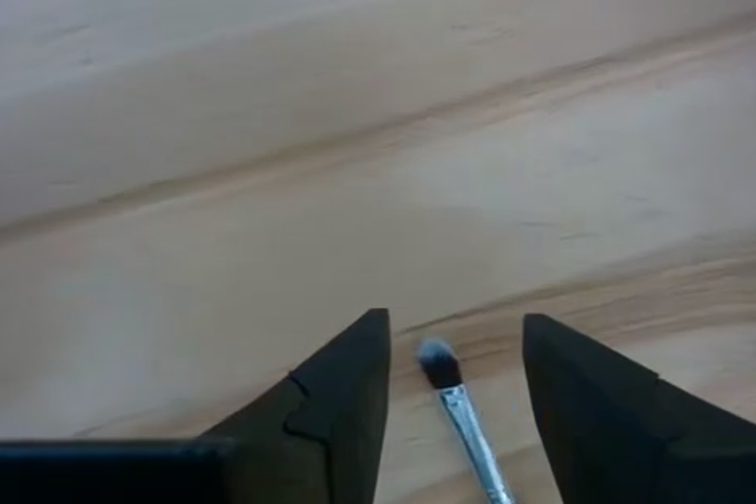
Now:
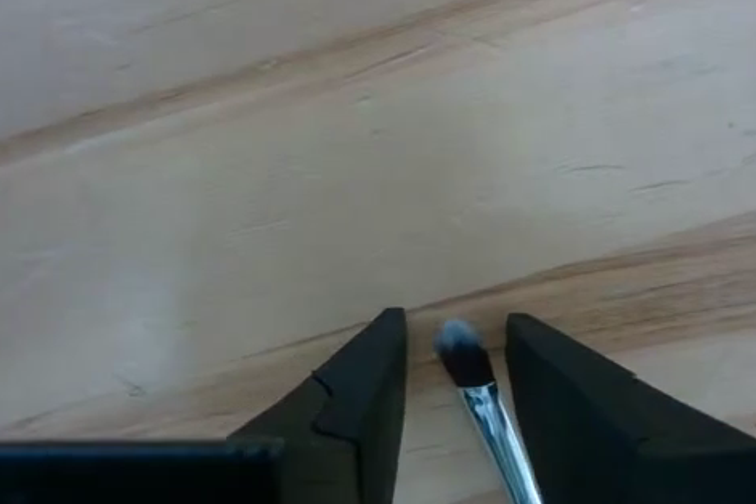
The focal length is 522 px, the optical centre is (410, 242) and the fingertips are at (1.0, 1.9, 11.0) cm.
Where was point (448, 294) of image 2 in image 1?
[425, 319]
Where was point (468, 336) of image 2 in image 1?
[444, 348]
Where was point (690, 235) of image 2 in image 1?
[599, 272]
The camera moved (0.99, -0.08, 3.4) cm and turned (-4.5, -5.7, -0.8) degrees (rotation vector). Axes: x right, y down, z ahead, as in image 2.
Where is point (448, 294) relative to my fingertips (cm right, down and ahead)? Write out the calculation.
In image 1: (425, 319)
Lens distortion: small
Without the rotation = (425, 319) rotated by (4.5, 5.7, 0.8) degrees = (476, 278)
Disparity in x = 476 − 448 = 28 px
Pixels from centre = 476 − 410 = 66 px
Depth = (focal length × move right − pixels from centre × move ahead) / disparity = (522 × 0.99 − 66 × 3.4) / 28 = (516.78 − 224.4) / 28 = 292.38 / 28 = 10.4 cm
Right of the camera = (x − centre x) × depth / focal length = (448 − 410) × 10.4 / 522 = 0.8 cm
Down from the camera = (y − centre y) × depth / focal length = (294 − 242) × 10.4 / 522 = 1.0 cm
From the fingertips = (right, down, depth) − fingertips = (0.8, 1.0, 10.4) − (1.0, 1.9, 11.0) = (-0.2, -0.9, -0.6) cm
Between the fingers? yes
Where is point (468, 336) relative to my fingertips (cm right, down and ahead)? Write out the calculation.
In image 1: (444, 348)
Lens distortion: small
Without the rotation = (444, 348) rotated by (4.5, 5.7, 0.8) degrees = (495, 308)
Disparity in y = 308 − 336 = -28 px
Pixels from centre = 308 − 242 = 66 px
Depth = (focal length × move down − pixels from centre × move ahead) / disparity = (522 × (-0.08) − 66 × 3.4) / (-28) = (-41.76 − 224.4) / (-28) = -266.16 / (-28) = 9.5 cm
Right of the camera = (x − centre x) × depth / focal length = (468 − 410) × 9.5 / 522 = 1.1 cm
Down from the camera = (y − centre y) × depth / focal length = (336 − 242) × 9.5 / 522 = 1.7 cm
From the fingertips = (right, down, depth) − fingertips = (1.1, 1.7, 9.5) − (1.0, 1.9, 11.0) = (0.1, -0.2, -1.5) cm
Between the fingers? yes
